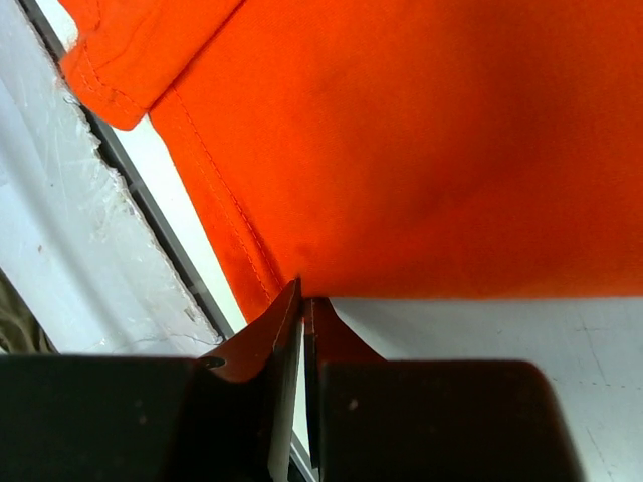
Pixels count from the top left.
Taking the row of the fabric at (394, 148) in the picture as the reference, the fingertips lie below it.
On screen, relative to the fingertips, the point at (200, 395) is lower.
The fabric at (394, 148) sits 0.07 m from the gripper's fingertips.
